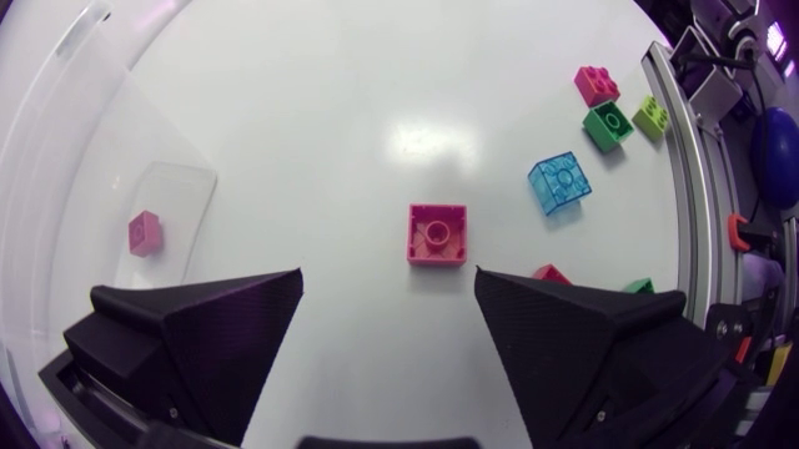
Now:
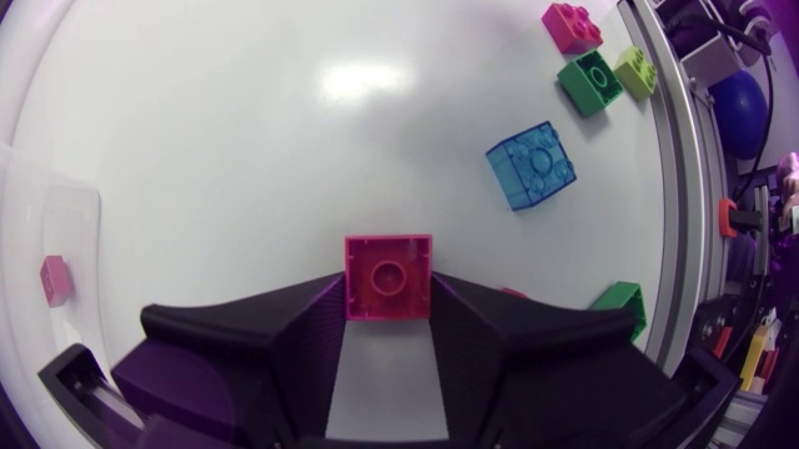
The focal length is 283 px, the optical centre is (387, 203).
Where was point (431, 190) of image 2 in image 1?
[489, 196]
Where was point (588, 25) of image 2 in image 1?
[608, 82]
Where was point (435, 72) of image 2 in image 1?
[494, 120]
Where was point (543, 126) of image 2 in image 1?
[567, 154]
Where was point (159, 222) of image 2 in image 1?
[279, 200]
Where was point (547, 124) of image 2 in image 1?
[570, 153]
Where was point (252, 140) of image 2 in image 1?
[367, 152]
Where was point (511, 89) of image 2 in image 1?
[547, 132]
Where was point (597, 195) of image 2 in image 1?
[614, 210]
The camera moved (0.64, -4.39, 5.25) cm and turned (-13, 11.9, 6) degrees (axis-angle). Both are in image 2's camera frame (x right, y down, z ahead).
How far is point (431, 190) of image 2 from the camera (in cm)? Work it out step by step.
In image 1: (489, 196)
Lens distortion: small
With the camera's turn undone = (489, 196) rotated by (13, -11.9, -6) degrees = (424, 125)
Parallax in y = 125 − 190 = -65 px
Pixels from centre = 125 − 203 = -78 px
Depth = (focal length × move down − pixels from centre × move ahead) ÷ parallax = (283 × (-4.39) − (-78) × 5.25) ÷ (-65) = (-1242.37 − (-409.5)) ÷ (-65) = -832.87 ÷ (-65) = 12.8 cm
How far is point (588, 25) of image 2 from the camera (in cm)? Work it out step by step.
In image 1: (608, 82)
Lens distortion: too large to triangulate
Depth by eye ≈ 12.4 cm
